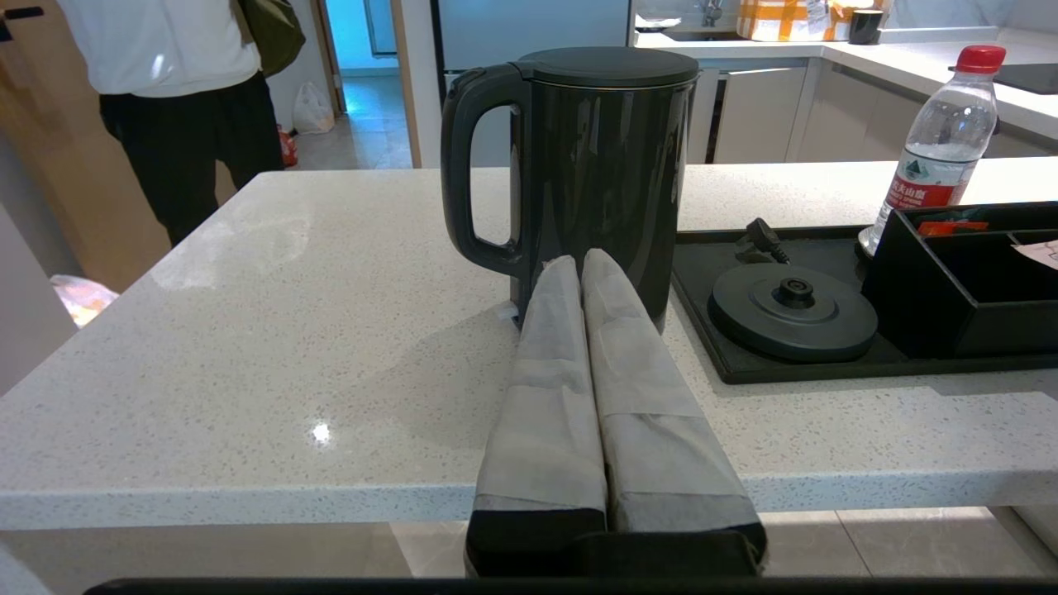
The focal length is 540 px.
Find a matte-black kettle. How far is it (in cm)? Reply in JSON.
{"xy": [599, 174], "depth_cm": 37.0}
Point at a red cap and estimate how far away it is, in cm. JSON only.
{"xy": [980, 59], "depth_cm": 47.4}
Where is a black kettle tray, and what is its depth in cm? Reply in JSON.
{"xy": [745, 364], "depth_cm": 45.3}
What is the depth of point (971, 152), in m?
0.505
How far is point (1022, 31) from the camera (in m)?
1.903
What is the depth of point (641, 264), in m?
0.414
